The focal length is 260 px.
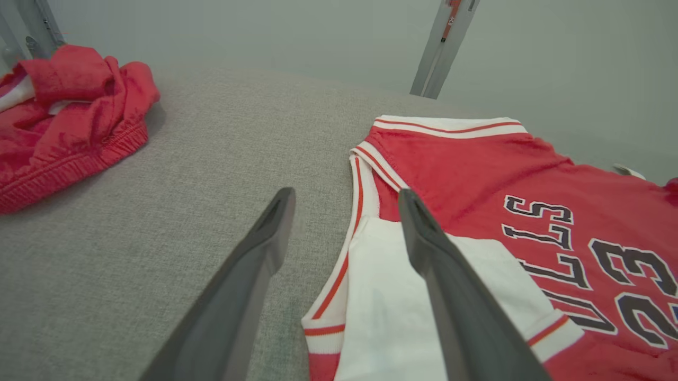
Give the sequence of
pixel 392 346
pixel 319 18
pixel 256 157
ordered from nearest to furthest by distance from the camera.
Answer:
pixel 392 346
pixel 256 157
pixel 319 18

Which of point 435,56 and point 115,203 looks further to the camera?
point 435,56

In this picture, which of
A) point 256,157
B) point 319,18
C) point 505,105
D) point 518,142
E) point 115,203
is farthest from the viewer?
point 505,105

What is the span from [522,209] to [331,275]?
182 mm

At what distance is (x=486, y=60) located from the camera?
62.8cm

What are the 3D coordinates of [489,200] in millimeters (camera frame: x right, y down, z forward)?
(134, 16, 228)

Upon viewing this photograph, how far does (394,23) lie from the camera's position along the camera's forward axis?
60.1 cm

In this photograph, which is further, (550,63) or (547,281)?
(550,63)

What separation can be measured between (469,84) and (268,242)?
74.8 centimetres

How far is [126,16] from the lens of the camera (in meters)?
0.626

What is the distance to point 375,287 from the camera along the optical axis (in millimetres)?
157

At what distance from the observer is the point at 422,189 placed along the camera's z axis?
220 mm

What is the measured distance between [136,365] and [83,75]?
0.693 ft

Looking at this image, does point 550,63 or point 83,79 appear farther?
point 550,63

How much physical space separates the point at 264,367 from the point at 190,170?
15.6 centimetres

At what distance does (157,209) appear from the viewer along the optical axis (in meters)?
0.181

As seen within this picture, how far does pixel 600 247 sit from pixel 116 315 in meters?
0.351

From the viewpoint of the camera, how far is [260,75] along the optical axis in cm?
37.2

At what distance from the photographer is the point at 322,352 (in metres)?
0.136

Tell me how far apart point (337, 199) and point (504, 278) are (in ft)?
0.413

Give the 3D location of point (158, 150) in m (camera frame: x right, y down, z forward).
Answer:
(-0.157, -0.028, 0.222)

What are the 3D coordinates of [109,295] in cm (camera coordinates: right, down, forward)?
(-13.0, 6.4, 14.1)

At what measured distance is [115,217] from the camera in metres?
0.172
